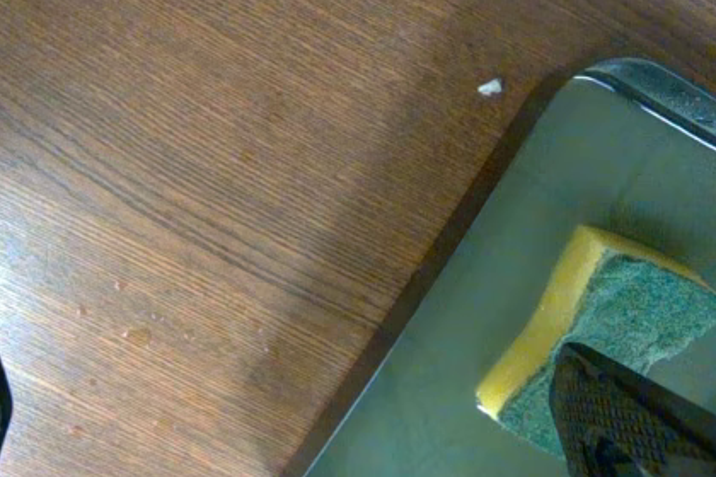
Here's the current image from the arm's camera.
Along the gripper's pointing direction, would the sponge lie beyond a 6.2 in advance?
no
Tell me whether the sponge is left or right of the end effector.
right
